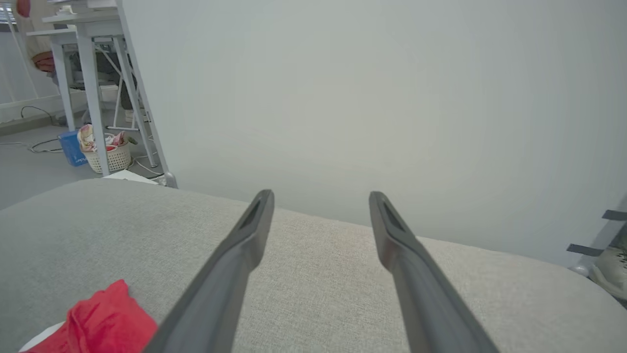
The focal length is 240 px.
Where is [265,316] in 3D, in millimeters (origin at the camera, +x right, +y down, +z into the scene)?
(-51, 156, 262)

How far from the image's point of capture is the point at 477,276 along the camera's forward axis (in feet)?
1.07

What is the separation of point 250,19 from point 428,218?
1.990ft

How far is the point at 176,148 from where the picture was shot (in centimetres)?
79.8

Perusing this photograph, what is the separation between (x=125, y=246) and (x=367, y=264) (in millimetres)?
357

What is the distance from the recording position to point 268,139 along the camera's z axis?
0.64m

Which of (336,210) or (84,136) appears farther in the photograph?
(84,136)

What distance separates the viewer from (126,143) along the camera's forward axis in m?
1.47

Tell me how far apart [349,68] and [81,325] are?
1.757 ft

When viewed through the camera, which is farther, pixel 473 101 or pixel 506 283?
pixel 473 101

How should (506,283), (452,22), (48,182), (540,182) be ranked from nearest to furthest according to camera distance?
(506,283) → (452,22) → (540,182) → (48,182)

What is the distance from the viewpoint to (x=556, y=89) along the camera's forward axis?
1.265 feet

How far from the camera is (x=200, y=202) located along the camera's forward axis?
48.5cm

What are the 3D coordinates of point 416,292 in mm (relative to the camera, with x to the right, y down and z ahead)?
(28, 32, 65)

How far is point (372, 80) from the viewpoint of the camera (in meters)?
0.49

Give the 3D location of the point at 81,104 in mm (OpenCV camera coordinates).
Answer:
(-2237, -683, 2260)

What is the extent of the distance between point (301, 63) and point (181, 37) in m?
0.33

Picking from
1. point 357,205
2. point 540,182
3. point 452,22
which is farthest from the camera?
point 357,205

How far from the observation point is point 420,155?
0.52 metres

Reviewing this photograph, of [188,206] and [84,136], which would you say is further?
[84,136]

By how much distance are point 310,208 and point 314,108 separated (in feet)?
0.93

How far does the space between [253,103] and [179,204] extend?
29.9 cm

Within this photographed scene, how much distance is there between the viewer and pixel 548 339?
0.24 meters
